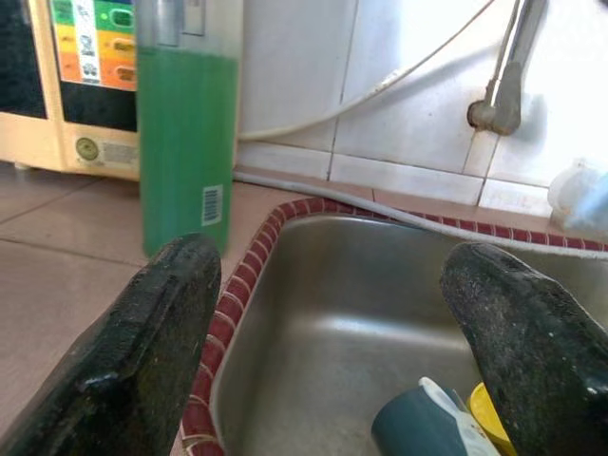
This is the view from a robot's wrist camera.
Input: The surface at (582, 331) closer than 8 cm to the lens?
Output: yes
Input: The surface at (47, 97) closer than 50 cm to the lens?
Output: yes
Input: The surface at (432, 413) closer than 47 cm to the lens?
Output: yes
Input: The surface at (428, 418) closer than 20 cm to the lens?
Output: no
